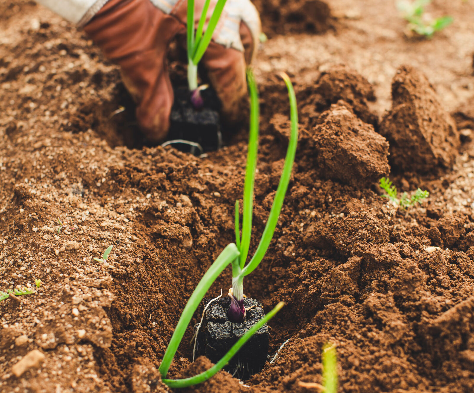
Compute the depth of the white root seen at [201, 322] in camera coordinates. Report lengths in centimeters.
~29.1 centimeters
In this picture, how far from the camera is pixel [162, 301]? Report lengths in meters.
~0.298 meters
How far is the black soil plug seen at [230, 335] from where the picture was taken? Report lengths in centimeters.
~27.5 centimeters
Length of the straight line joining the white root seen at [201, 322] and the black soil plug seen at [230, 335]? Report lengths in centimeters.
~2.4 centimeters
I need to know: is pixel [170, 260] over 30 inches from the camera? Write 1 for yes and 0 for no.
0
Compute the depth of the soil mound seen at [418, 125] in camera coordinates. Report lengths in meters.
~0.340 meters
